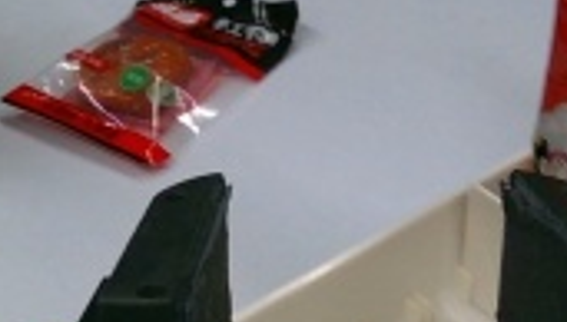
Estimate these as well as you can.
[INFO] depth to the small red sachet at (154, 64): 0.393 m
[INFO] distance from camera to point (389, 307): 0.250 m
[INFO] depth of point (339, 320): 0.238 m
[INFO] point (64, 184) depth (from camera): 0.350 m
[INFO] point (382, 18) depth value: 0.454 m
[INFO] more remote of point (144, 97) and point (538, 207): point (144, 97)
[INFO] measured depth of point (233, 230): 0.317 m
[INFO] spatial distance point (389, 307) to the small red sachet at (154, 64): 0.205 m
